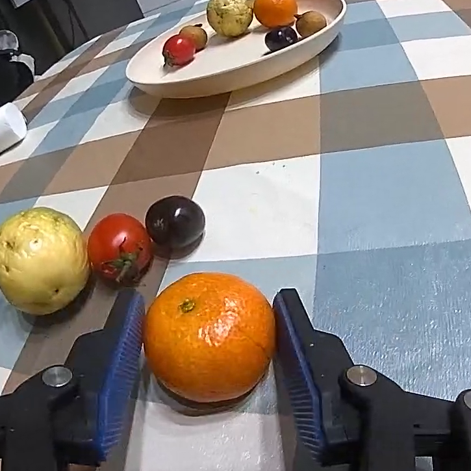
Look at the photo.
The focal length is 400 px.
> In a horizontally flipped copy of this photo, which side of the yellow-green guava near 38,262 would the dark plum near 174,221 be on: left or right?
left
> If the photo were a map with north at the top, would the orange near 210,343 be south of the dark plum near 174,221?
yes
